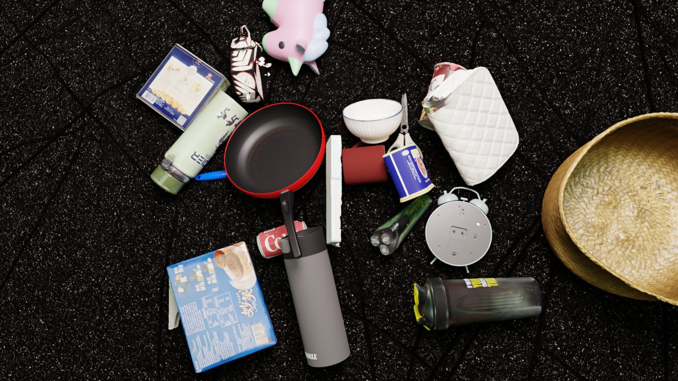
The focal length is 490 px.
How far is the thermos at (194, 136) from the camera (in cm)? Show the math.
Opposite edges: (235, 101), (161, 187)
Actual size across the view ≈ 23.5 cm
Size in the image = sqrt((235 - 161)^2 + (187 - 101)^2) = 113 px
Depth = focal length * actual size / size in the image = 490 * 23.5 / 113 = 101.9 cm
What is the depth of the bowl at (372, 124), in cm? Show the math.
Opposite edges: (342, 116), (402, 116)
Actual size across the view ≈ 11.8 cm
Size in the image = 402 - 342 = 60 px
Depth = focal length * actual size / size in the image = 490 * 11.8 / 60 = 96.4 cm
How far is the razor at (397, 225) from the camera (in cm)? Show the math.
Opposite edges: (429, 196), (378, 247)
Actual size across the view ≈ 14.1 cm
Size in the image = sqrt((429 - 378)^2 + (247 - 196)^2) = 72 px
Depth = focal length * actual size / size in the image = 490 * 14.1 / 72 = 96.0 cm
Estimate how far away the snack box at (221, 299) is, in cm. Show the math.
Opposite edges: (201, 255), (235, 359)
Actual size across the view ≈ 21.1 cm
Size in the image = sqrt((235 - 201)^2 + (359 - 255)^2) = 109 px
Depth = focal length * actual size / size in the image = 490 * 21.1 / 109 = 94.9 cm
